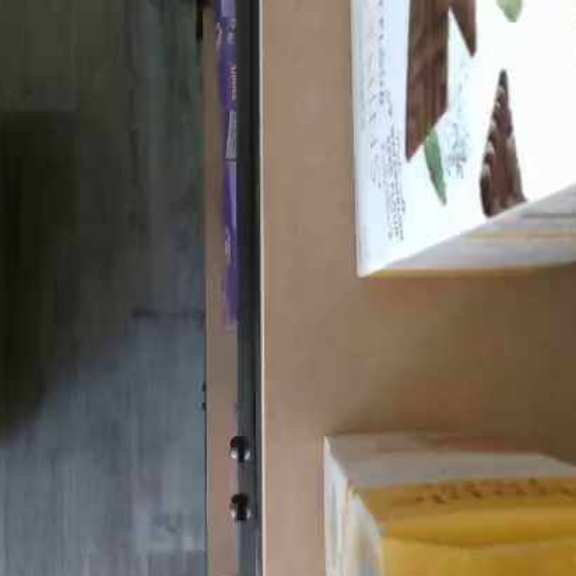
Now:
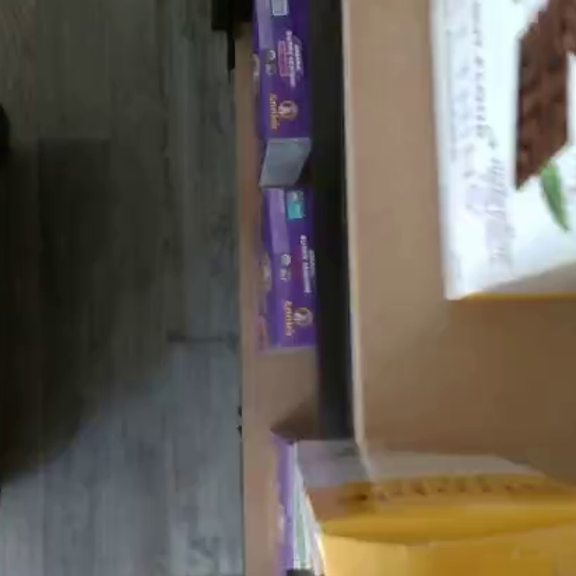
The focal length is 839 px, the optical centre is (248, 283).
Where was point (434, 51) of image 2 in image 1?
[350, 13]
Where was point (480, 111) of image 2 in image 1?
[381, 75]
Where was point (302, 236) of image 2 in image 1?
hidden
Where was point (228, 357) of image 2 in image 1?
[194, 333]
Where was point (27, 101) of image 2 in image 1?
out of view
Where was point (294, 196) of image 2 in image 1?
hidden
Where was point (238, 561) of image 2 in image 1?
[201, 538]
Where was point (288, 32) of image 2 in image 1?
hidden
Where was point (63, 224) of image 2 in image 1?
[27, 197]
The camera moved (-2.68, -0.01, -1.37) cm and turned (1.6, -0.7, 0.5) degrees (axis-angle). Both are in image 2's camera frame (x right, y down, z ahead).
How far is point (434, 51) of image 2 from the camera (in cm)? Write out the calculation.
In image 1: (350, 13)
Lens distortion: small
With the camera's turn undone = (350, 13) rotated by (-1.6, 0.7, -0.5) degrees = (357, 37)
Parallax in x = 357 - 434 = -77 px
Pixels from centre = 357 - 248 = 109 px
Depth = (focal length × move right - pixels from centre × move ahead) / parallax = (839 × (-2.68) - 109 × (-1.37)) / (-77) = (-2248.52 - (-149.33)) / (-77) = -2099.19 / (-77) = 27.3 cm
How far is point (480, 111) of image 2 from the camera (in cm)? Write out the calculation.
In image 1: (381, 75)
Lens distortion: small
With the camera's turn undone = (381, 75) rotated by (-1.6, 0.7, -0.5) degrees = (389, 98)
Parallax in x = 389 - 480 = -91 px
Pixels from centre = 389 - 248 = 141 px
Depth = (focal length × move right - pixels from centre × move ahead) / parallax = (839 × (-2.68) - 141 × (-1.37)) / (-91) = (-2248.52 - (-193.17)) / (-91) = -2055.35 / (-91) = 22.6 cm
